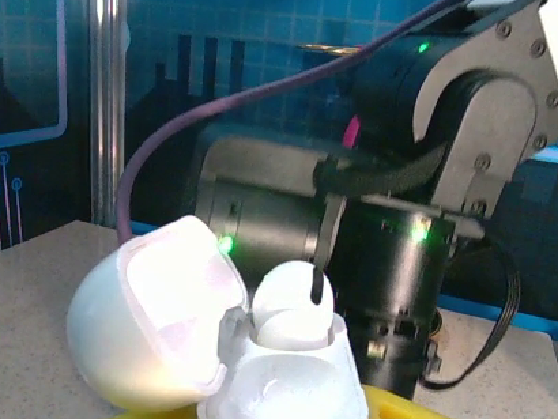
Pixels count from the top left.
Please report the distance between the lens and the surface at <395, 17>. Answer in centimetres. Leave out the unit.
67.8
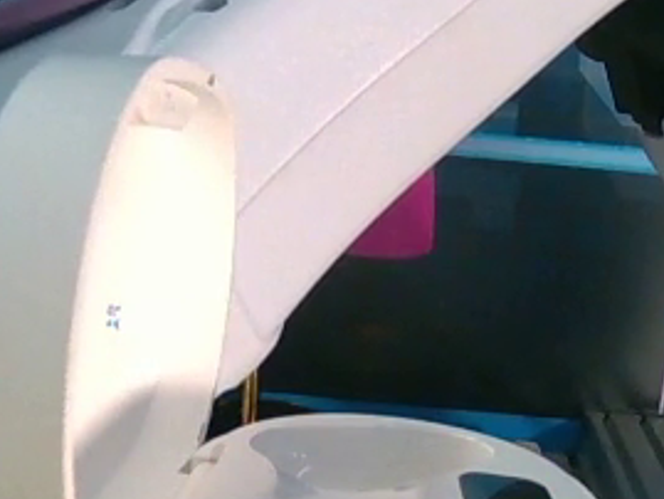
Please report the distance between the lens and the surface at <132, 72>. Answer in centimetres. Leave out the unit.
6.9
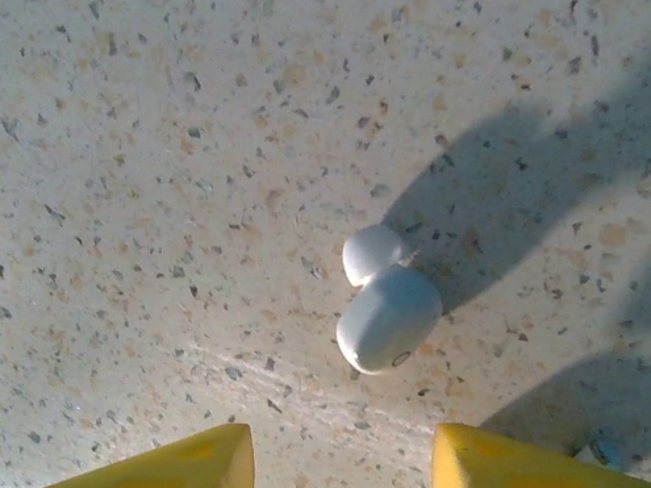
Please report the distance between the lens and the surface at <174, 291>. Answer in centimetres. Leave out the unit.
12.1
